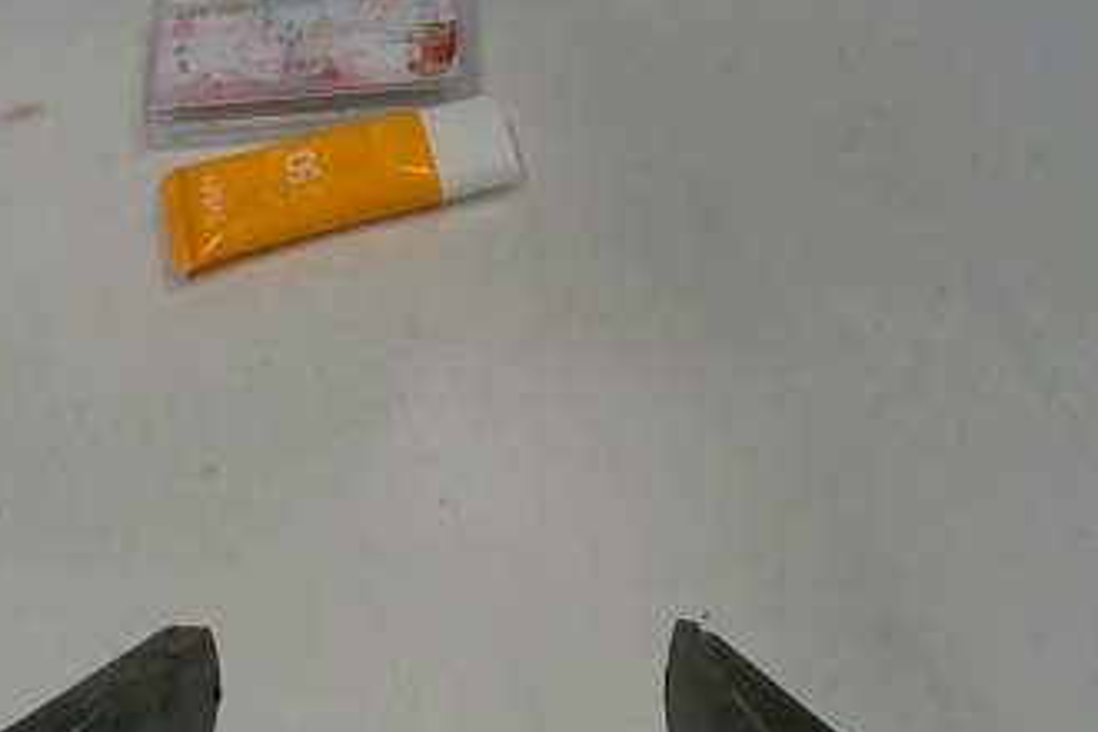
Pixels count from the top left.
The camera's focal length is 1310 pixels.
(1) Compute the real length of the orange squeeze tube. (Unit: mm) Return JSON.
Solution: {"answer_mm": 116}
(2) Give me the depth of the orange squeeze tube. (Unit: mm) Return JSON.
Solution: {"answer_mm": 426}
